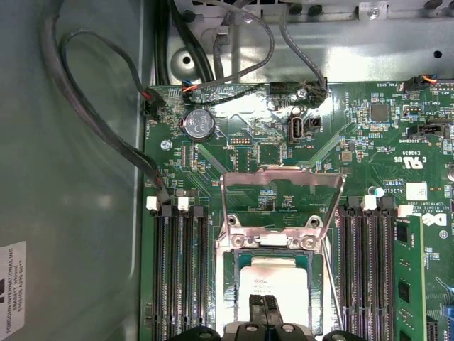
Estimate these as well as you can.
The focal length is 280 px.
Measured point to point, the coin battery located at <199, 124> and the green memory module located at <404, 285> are 0.167 meters apart.
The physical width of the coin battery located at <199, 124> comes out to 0.022 meters.
